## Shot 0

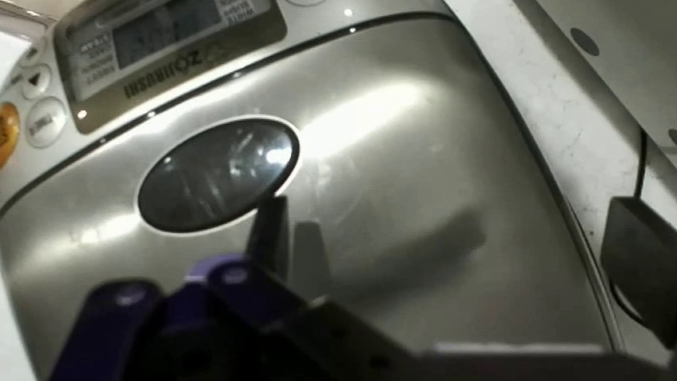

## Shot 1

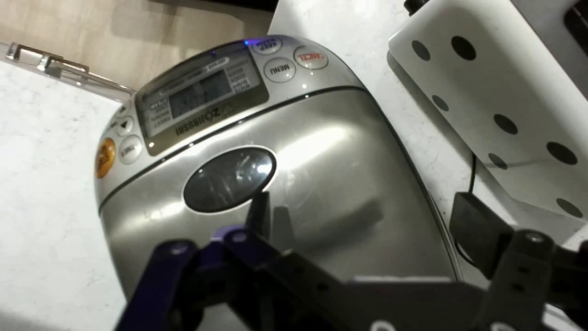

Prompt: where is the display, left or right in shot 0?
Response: left

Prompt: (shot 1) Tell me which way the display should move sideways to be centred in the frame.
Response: right

